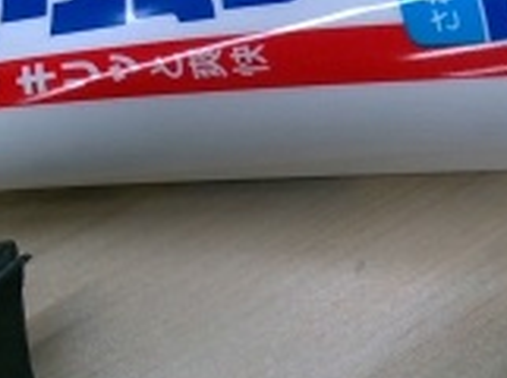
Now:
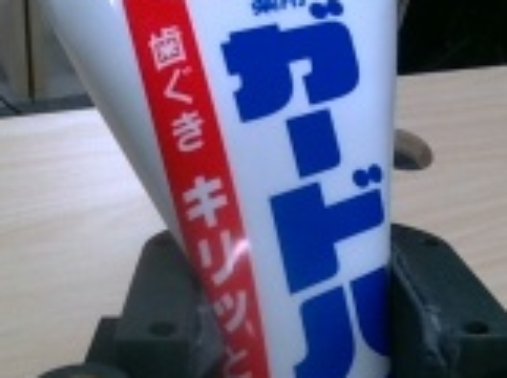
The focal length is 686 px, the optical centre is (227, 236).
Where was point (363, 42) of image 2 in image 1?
moved
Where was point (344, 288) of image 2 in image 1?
moved
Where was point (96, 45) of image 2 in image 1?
moved
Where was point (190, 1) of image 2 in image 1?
moved
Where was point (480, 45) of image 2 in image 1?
out of view
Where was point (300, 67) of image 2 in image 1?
moved
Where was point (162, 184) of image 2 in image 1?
moved
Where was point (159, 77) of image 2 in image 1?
moved
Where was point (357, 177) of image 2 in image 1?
moved
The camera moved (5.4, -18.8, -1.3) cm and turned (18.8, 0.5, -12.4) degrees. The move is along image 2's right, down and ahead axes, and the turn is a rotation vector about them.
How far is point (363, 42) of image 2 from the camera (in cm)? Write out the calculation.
Match in image 1: it moved, so can't triangulate
Depth: about 8.6 cm
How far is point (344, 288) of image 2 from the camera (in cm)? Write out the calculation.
Match in image 1: it moved, so can't triangulate
Depth: about 8.8 cm
